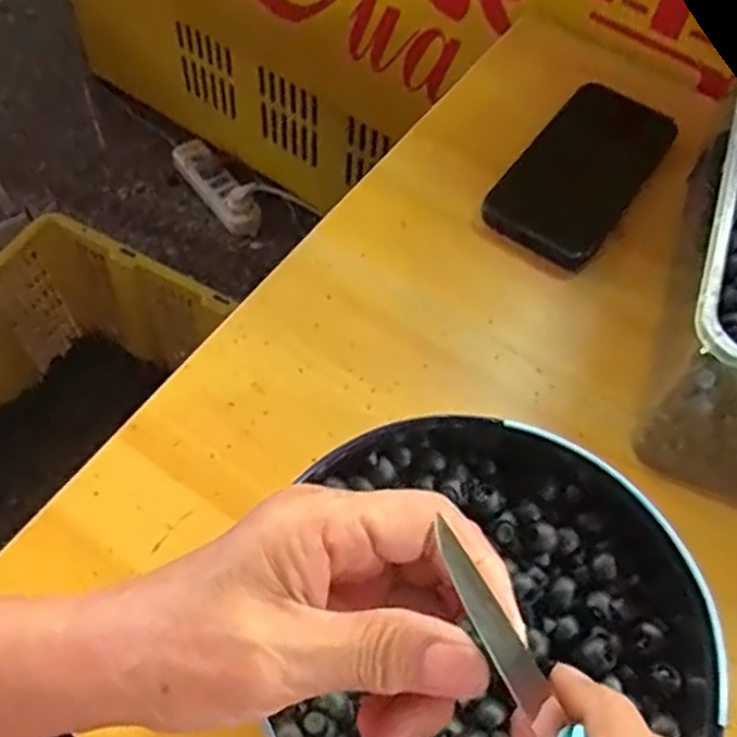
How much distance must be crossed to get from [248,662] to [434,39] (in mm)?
655

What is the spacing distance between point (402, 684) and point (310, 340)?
26.8 centimetres

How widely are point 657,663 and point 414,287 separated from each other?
0.25 meters

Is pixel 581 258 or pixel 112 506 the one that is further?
pixel 581 258

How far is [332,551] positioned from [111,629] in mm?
72

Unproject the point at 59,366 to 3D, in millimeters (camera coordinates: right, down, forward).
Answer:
(-380, -2, 939)

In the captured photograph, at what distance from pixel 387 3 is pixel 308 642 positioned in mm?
662

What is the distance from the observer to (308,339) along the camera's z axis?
45.9cm

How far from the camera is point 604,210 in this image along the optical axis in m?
0.52

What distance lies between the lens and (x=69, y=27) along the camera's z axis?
129.4 centimetres

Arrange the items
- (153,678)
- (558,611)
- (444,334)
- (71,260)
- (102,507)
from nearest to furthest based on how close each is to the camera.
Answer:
(153,678) → (558,611) → (102,507) → (444,334) → (71,260)

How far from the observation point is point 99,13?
4.059 ft

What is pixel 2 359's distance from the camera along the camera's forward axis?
86.7cm

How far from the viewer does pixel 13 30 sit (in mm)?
1312

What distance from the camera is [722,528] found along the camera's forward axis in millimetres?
414

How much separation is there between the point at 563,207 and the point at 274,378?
9.05 inches

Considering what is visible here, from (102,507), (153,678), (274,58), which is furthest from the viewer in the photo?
(274,58)

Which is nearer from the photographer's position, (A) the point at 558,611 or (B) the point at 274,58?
(A) the point at 558,611

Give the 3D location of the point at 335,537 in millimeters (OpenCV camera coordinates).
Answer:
(-10, 50, 226)

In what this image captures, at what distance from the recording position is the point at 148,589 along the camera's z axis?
237 mm

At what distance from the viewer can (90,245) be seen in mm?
842

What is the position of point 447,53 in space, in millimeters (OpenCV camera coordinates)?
(75, -301, 730)

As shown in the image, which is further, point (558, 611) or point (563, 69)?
point (563, 69)
